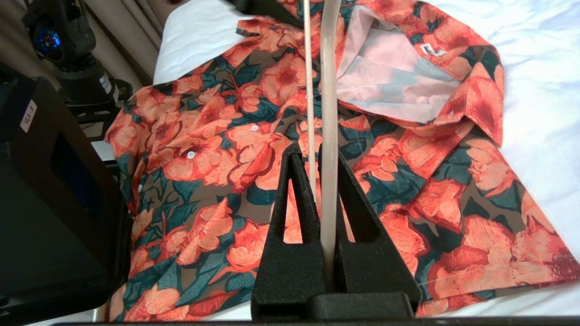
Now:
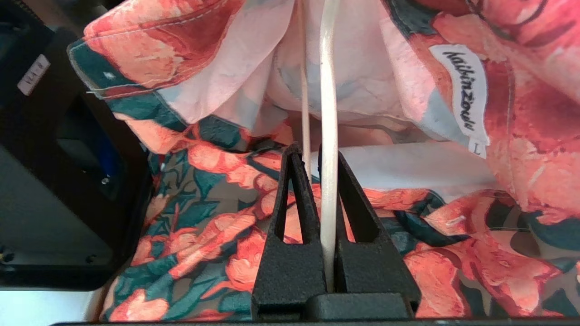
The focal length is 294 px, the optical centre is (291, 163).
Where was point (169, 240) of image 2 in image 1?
[163, 242]
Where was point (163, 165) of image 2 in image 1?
[140, 186]
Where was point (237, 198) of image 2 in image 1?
[215, 195]
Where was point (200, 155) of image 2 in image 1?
[175, 169]
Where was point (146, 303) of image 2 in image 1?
[159, 292]
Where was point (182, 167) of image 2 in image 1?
[161, 183]
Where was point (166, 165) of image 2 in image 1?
[143, 185]
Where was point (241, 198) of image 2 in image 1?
[219, 194]
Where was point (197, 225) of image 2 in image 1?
[185, 222]
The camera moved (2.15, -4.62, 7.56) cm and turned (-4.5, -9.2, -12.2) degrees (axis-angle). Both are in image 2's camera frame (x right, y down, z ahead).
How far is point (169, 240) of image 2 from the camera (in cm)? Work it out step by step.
Same point in image 1: (163, 242)
Lens distortion: small
With the camera's turn undone = (163, 242) rotated by (4.5, 9.2, 12.2) degrees = (207, 192)
Parallax in y = 192 - 240 = -48 px
Pixels from centre = 192 - 163 = 29 px
Depth = (focal length * move down - pixels from centre * move ahead) / parallax = (294 * (-4.62) - 29 * 7.56) / (-48) = (-1358.28 - 219.24) / (-48) = -1577.52 / (-48) = 32.9 cm
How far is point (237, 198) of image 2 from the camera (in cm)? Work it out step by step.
Same point in image 1: (215, 195)
Lens distortion: small
With the camera's turn undone = (215, 195) rotated by (4.5, 9.2, 12.2) degrees = (261, 160)
Parallax in y = 160 - 198 = -38 px
Pixels from centre = 160 - 163 = -3 px
Depth = (focal length * move down - pixels from centre * move ahead) / parallax = (294 * (-4.62) - (-3) * 7.56) / (-38) = (-1358.28 - (-22.68)) / (-38) = -1335.6 / (-38) = 35.1 cm
